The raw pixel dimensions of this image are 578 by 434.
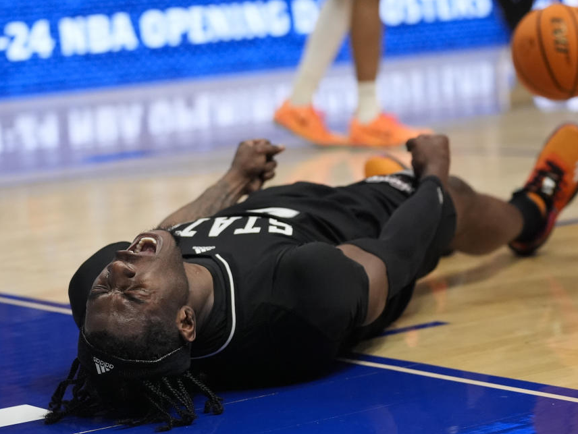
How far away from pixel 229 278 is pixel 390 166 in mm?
2431

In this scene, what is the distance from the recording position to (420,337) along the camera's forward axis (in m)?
5.26

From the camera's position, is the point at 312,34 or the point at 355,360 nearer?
the point at 355,360

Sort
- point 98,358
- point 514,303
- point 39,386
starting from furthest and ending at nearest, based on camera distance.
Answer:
1. point 514,303
2. point 39,386
3. point 98,358

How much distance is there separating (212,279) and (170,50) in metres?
17.5

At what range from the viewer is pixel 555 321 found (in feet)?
17.5

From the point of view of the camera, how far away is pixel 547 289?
6.01 meters

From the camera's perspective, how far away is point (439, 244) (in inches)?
214

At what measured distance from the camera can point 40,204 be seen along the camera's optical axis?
32.4 ft

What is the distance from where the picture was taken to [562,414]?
3.97 m

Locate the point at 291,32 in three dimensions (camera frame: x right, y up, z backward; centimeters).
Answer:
(2, 188, -2287)

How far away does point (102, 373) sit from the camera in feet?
13.3

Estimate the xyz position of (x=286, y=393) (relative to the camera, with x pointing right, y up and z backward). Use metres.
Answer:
(0.00, -0.35, -4.49)

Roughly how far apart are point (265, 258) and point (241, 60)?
719 inches

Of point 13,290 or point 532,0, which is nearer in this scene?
point 13,290

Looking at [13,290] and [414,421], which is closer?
[414,421]

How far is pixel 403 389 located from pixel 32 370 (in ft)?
3.20

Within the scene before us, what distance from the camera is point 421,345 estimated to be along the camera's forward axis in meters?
5.10

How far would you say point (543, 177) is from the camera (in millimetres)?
6900

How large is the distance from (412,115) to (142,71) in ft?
22.7

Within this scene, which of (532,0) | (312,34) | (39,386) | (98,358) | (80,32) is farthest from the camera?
(80,32)

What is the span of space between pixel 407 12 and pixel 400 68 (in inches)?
49.2

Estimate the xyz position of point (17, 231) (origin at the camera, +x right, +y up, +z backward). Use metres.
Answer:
(-1.05, -0.06, -8.69)
